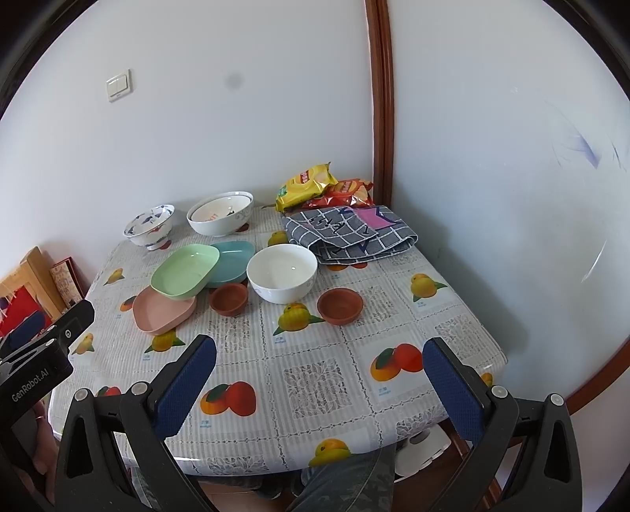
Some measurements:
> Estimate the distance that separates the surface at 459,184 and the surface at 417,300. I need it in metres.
0.312
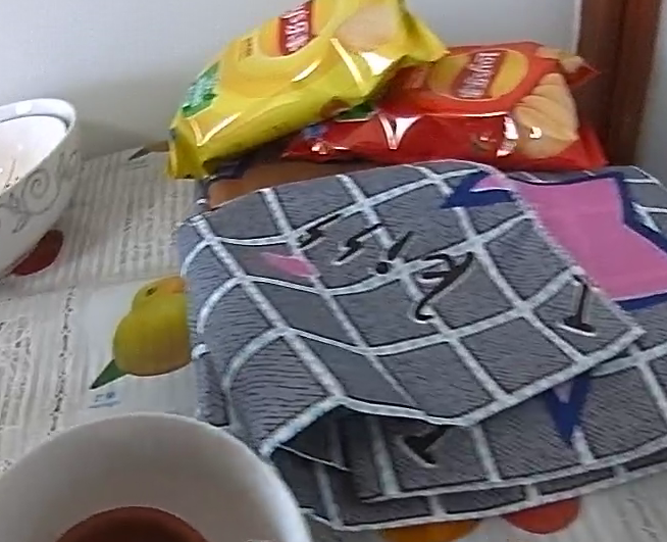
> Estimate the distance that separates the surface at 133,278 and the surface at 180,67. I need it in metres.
0.219
